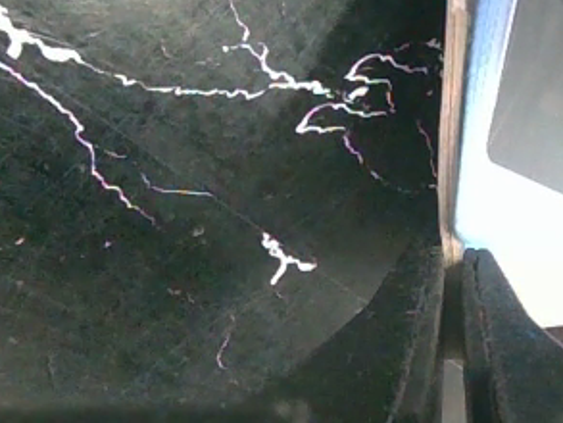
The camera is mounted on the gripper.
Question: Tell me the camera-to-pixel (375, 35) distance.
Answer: Roughly 15.1 cm.

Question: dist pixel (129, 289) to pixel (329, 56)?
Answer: Roughly 5.3 cm.

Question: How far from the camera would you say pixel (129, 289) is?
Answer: Roughly 15.1 cm.

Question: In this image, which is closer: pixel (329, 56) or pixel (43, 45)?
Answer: Pixel (43, 45).

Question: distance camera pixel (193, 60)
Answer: Roughly 13.6 cm.

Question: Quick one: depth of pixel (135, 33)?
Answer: Roughly 12.9 cm.

